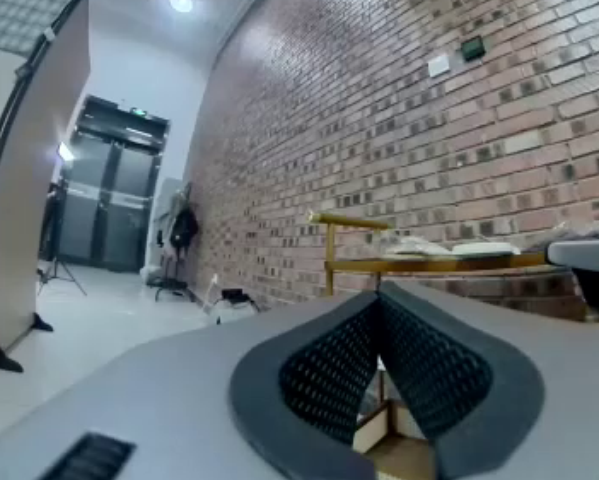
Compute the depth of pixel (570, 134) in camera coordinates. The camera depth at pixel (570, 134) is 0.394 metres.
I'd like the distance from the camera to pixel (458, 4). Judging by eye, pixel (458, 4) is 0.614 metres from the camera.
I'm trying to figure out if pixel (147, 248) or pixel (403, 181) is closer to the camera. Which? In the comparison between pixel (147, 248) and pixel (403, 181), the closer to the camera is pixel (403, 181).
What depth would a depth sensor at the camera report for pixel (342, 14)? The range from the camera to pixel (342, 14) is 1.291 metres.
